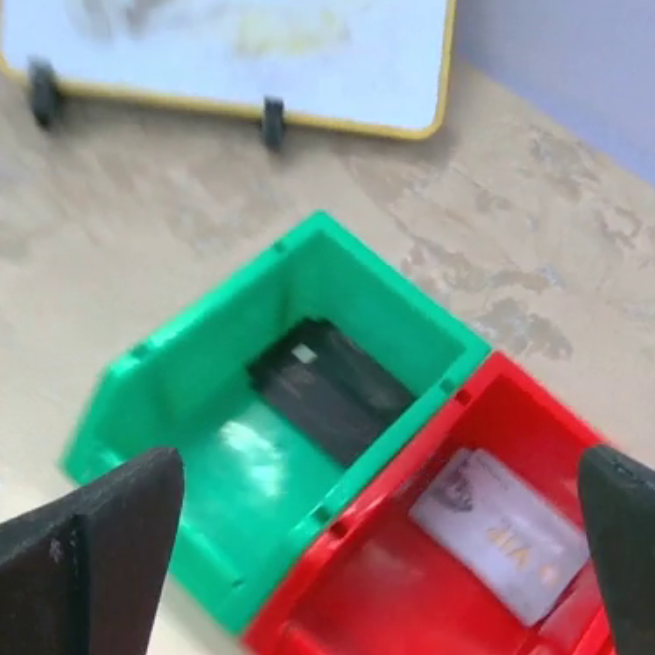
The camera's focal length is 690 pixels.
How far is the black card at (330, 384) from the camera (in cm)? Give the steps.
Physical size ≈ 6.0 cm
Edge pixels: (295, 425), (361, 349)
Apparent size = sqrt((361 - 295)^2 + (425 - 349)^2) = 101 px
Depth = focal length * physical size / apparent size = 690 * 6.0 / 101 = 41.0 cm
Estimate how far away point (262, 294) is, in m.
0.348
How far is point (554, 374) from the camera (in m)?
0.433
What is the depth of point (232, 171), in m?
0.453
